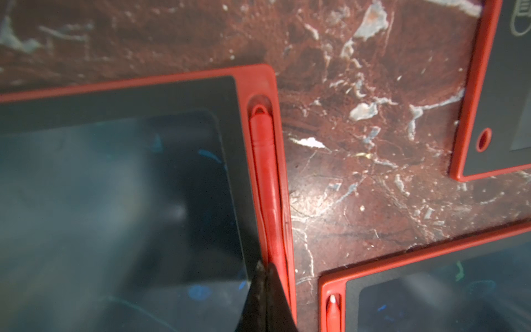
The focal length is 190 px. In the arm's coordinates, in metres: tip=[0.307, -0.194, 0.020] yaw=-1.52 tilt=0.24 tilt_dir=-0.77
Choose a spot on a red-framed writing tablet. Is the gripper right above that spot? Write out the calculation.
Red-framed writing tablet: at (115, 187)
Going straight down, the gripper lands at: (263, 265)
Gap right in the picture ≈ -0.061 m
Gap up in the picture ≈ 0.046 m
Picture right, in the arm's axes = (cos(yaw), sin(yaw)) = (cos(-1.52), sin(-1.52)) = (0.051, -0.999)
Picture up, in the arm's axes = (-sin(yaw), cos(yaw)) = (0.999, 0.051)
Move = gap right * picture right + gap up * picture up = -0.061 * (0.051, -0.999) + 0.046 * (0.999, 0.051) = (0.043, 0.063) m
Goal = tip + move = (0.307, -0.194) + (0.043, 0.063) = (0.350, -0.131) m
Distance to move = sqrt(0.043^2 + 0.063^2) = 0.076 m
Lined up (within 0.02 m)? 0.076 >= 0.02, so no
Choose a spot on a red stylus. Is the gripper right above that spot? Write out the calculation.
Red stylus: at (265, 178)
Going straight down, the gripper lands at: (263, 265)
Gap right in the picture ≈ 0.001 m
Gap up in the picture ≈ 0.047 m
Picture right, in the arm's axes = (cos(yaw), sin(yaw)) = (cos(-1.52), sin(-1.52)) = (0.051, -0.999)
Picture up, in the arm's axes = (-sin(yaw), cos(yaw)) = (0.999, 0.051)
Move = gap right * picture right + gap up * picture up = 0.001 * (0.051, -0.999) + 0.047 * (0.999, 0.051) = (0.047, 0.001) m
Goal = tip + move = (0.307, -0.194) + (0.047, 0.001) = (0.354, -0.193) m
Distance to move = sqrt(0.047^2 + 0.001^2) = 0.047 m
Lined up (within 0.02 m)? 0.047 >= 0.02, so no
